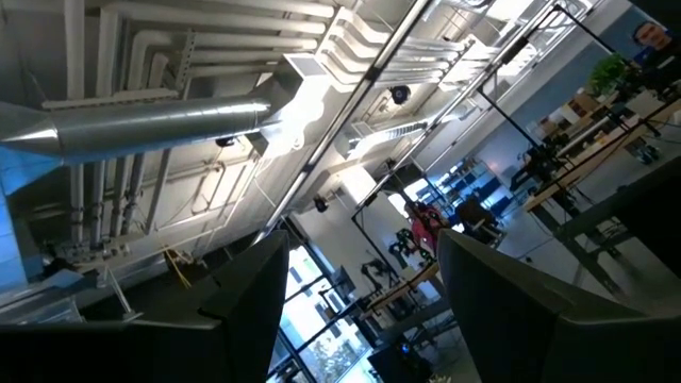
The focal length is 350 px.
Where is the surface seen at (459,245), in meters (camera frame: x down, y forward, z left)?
(0.015, 0.091, -0.032)

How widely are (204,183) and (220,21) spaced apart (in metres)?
1.626

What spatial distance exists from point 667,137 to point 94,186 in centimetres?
390.4

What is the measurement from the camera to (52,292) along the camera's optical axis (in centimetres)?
253.4

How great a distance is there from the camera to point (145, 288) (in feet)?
11.614

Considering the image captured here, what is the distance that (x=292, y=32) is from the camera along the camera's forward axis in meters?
2.406

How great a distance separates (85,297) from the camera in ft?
10.091

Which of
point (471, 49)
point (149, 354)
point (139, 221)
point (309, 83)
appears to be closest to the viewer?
point (149, 354)

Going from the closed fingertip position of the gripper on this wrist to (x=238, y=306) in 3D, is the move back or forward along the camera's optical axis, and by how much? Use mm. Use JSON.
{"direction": "back", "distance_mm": 42}

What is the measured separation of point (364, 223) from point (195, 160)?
223.6 cm

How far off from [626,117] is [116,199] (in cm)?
367.3

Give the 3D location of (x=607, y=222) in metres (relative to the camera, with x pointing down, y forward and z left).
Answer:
(0.258, 2.574, -2.030)

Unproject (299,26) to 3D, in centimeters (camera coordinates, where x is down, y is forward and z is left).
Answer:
(-112.6, 238.0, 26.6)

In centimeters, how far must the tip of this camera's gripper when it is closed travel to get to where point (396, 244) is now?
418.4

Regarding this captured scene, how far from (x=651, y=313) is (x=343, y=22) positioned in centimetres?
273.0

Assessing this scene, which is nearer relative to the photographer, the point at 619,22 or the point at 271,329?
the point at 271,329

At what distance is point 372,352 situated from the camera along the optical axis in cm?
354.0

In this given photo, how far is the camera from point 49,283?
2329mm

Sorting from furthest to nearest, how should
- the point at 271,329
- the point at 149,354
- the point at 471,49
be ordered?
the point at 471,49 > the point at 271,329 > the point at 149,354

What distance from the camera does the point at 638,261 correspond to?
2.479 meters

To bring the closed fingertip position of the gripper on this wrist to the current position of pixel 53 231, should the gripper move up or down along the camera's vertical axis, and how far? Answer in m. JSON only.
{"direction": "down", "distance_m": 0.282}

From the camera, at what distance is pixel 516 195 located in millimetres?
3119

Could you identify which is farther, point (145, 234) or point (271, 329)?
point (145, 234)

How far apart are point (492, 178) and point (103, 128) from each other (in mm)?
3932

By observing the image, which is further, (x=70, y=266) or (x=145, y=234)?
(x=145, y=234)

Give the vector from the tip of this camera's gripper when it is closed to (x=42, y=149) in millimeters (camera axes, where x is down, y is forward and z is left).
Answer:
(-183, 1325, 1255)

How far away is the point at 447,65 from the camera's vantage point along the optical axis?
3.734 metres
